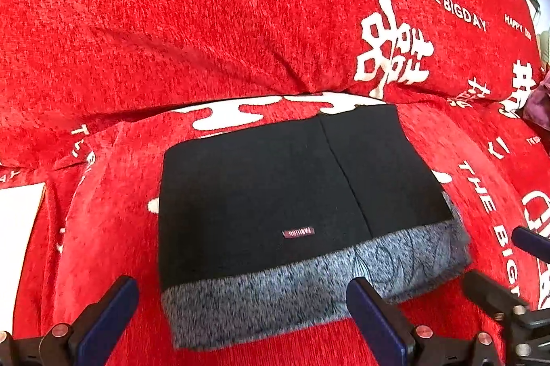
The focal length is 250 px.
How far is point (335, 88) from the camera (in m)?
0.380
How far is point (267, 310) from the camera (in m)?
0.139
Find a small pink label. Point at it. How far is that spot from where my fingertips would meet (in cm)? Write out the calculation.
Where the fingertips would meet: pixel (239, 269), depth ≈ 13.1 cm
Small pink label: pixel (298, 233), depth ≈ 16.9 cm
Forward = object depth − fingertip depth = 16.9 − 13.1 = 3.8 cm
Right of the fingertips ≈ 4.0 cm
Down from the fingertips ≈ -1.5 cm
Straight-line distance = √(forward² + right² + down²) = √(3.8² + 4.0² + (-1.5)²) = 5.7 cm
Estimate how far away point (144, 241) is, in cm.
24.2
